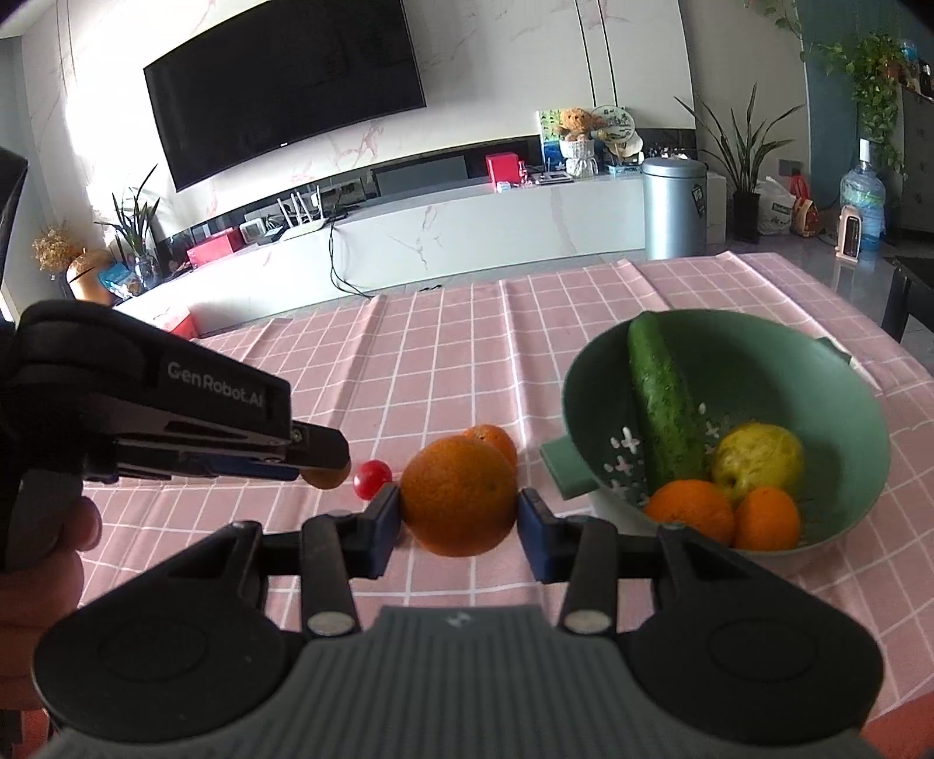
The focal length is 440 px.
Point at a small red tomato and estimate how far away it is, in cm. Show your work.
Pixel: (365, 478)
Edges: (355, 492), (386, 464)
Size in pixels = sqrt((386 - 355)**2 + (492 - 464)**2) = 42 px
Real size ~ 2.9 cm
Depth = focal length * real size / size in pixels = 440 * 2.9 / 42 = 30.4 cm
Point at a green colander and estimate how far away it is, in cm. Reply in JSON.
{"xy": [744, 367], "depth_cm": 26.3}
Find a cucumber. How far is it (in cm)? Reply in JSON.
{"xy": [672, 438], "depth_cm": 21.4}
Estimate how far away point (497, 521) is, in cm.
12.2
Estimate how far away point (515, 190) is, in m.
1.50
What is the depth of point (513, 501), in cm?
12.7
